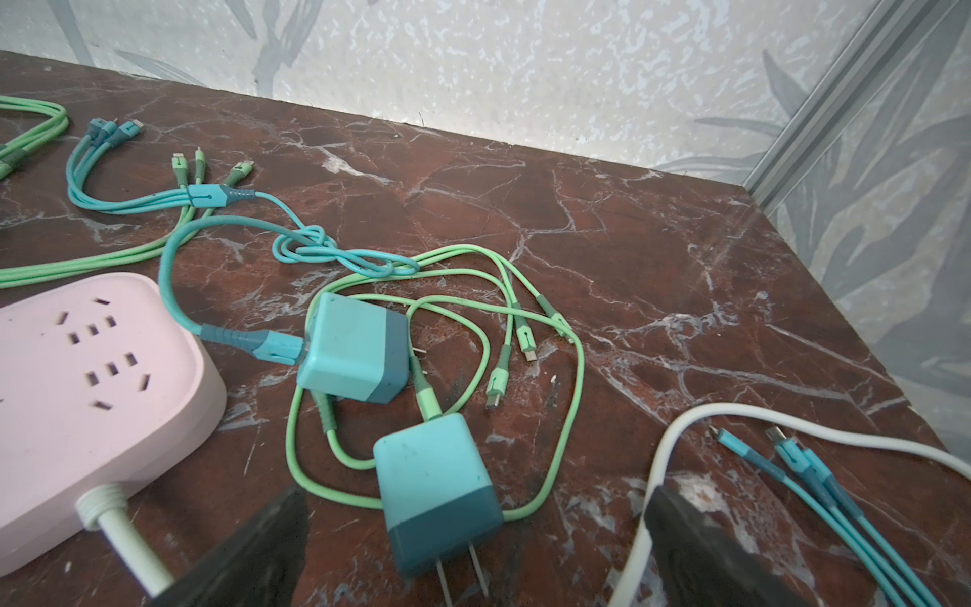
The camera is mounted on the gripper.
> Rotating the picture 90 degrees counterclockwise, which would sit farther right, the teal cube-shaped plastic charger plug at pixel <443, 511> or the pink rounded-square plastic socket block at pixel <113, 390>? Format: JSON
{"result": "the teal cube-shaped plastic charger plug"}
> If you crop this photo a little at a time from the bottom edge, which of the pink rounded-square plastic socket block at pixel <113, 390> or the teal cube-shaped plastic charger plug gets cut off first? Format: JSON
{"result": "the teal cube-shaped plastic charger plug"}
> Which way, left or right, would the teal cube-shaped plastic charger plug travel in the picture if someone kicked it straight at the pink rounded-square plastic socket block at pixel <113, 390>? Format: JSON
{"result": "left"}
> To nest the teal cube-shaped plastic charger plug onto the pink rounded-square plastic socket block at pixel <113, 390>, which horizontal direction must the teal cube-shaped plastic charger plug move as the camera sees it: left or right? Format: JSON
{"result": "left"}
